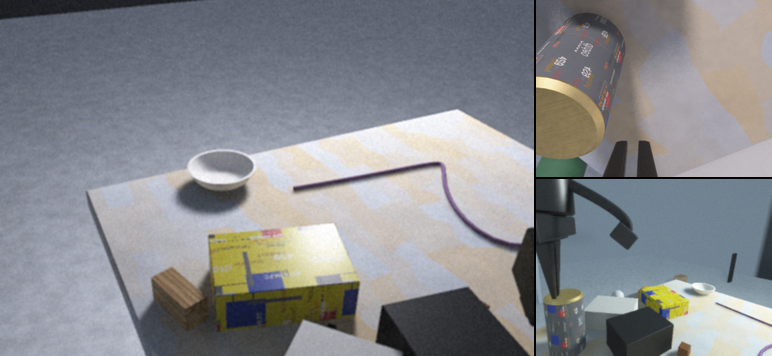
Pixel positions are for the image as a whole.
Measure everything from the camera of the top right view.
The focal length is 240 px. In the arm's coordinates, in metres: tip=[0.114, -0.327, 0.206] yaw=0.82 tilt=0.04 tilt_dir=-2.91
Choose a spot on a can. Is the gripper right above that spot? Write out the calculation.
Can: pixel (565, 90)
Where the gripper would land: (645, 38)
Gap right in the image ≈ -0.038 m
Gap up in the image ≈ 0.020 m, after correcting for the viewing angle (in raw pixels, the point is below the landing spot)
Image right, in the arm's axes = (cos(yaw), sin(yaw)) = (cos(0.82), sin(0.82)) = (0.682, 0.731)
Image up, in the arm's axes = (-sin(yaw), cos(yaw)) = (-0.731, 0.682)
Move = gap right * image right + gap up * image up = -0.038 * (0.682, 0.731) + 0.020 * (-0.731, 0.682) = (-0.041, -0.014) m
Target = tip + move = (0.114, -0.327) + (-0.041, -0.014) = (0.073, -0.341) m
Distance to move = sqrt((-0.041)^2 + (-0.014)^2) = 0.043 m
Lined up (within 0.02 m)? 0.043 >= 0.02, so no
